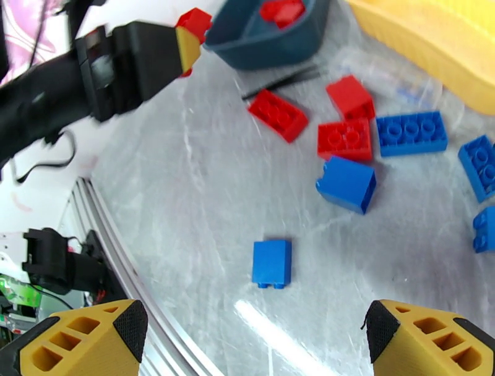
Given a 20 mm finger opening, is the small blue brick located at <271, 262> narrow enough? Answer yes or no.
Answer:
no
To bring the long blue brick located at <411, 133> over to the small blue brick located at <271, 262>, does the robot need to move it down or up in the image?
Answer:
down
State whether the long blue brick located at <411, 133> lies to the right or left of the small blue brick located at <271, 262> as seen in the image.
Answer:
right
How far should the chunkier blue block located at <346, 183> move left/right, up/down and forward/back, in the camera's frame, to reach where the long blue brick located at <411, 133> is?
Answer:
64 mm to the right, 44 mm up, 2 mm back
